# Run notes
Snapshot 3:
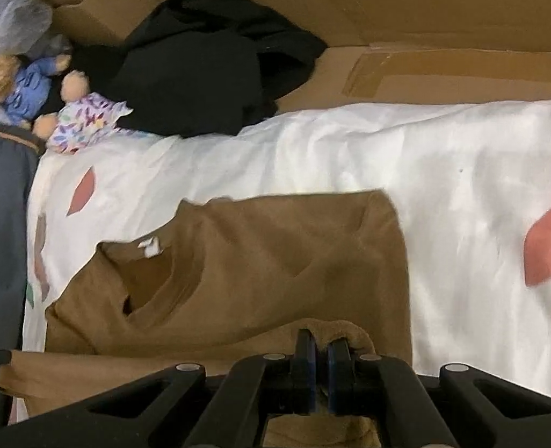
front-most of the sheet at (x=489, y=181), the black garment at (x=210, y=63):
the sheet
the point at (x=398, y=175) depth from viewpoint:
24.2 cm
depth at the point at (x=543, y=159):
17.9 cm
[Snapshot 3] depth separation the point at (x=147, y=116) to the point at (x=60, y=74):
23.4 cm
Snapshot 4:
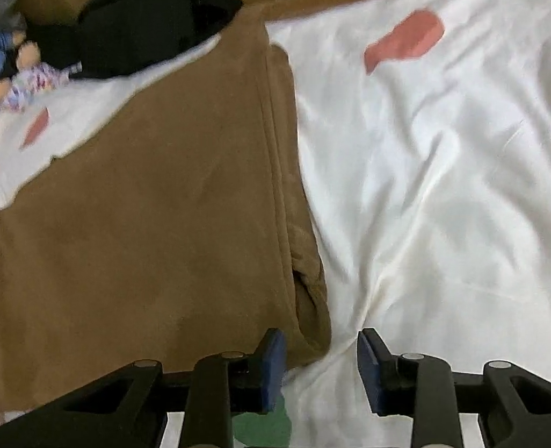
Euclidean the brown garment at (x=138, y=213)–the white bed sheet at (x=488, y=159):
29.1 cm
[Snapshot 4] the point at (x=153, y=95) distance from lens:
41.6 cm
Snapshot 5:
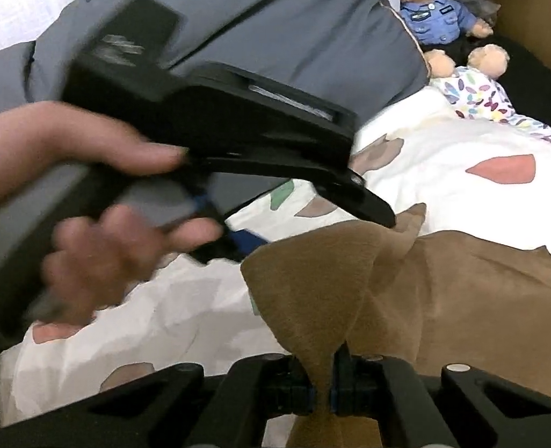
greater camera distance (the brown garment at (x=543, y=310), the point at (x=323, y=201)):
the point at (x=323, y=201)
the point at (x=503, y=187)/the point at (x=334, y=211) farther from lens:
the point at (x=334, y=211)
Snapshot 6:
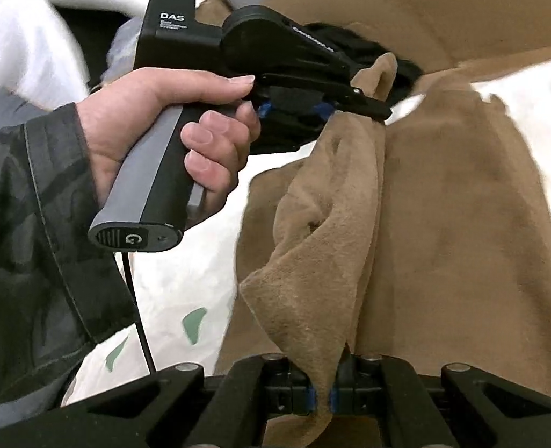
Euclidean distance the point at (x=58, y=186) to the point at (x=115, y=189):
2.8 cm
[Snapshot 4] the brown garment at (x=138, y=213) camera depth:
35.4 cm
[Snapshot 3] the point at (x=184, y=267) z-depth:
33.8 cm
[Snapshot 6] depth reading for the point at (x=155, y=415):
6.5 cm
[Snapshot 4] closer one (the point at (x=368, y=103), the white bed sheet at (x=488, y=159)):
the white bed sheet at (x=488, y=159)
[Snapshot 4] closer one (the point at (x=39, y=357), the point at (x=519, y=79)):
the point at (x=519, y=79)
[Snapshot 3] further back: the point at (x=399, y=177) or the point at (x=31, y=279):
the point at (x=31, y=279)
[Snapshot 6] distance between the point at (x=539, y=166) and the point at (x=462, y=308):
12.2 cm
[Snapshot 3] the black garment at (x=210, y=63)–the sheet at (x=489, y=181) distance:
31.5 cm
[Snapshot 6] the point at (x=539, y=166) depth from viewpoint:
22.6 cm
